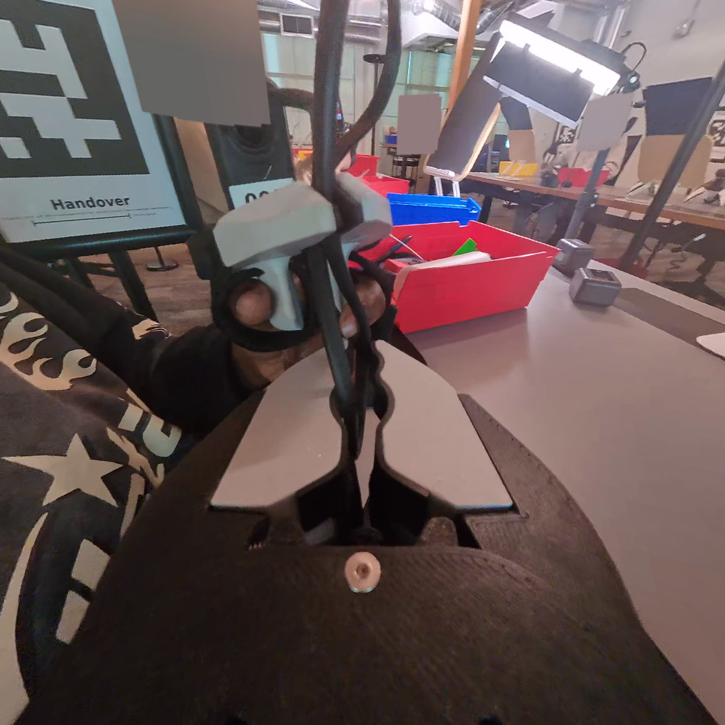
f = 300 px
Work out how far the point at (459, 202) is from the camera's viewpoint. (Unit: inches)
40.4 inches
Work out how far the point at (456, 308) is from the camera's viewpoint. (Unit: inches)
18.0 inches
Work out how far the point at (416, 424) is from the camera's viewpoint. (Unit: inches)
3.3 inches
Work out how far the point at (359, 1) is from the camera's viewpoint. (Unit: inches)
185.4 inches
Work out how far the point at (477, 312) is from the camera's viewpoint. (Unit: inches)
19.1 inches
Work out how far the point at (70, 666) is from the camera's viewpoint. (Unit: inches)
1.7 inches
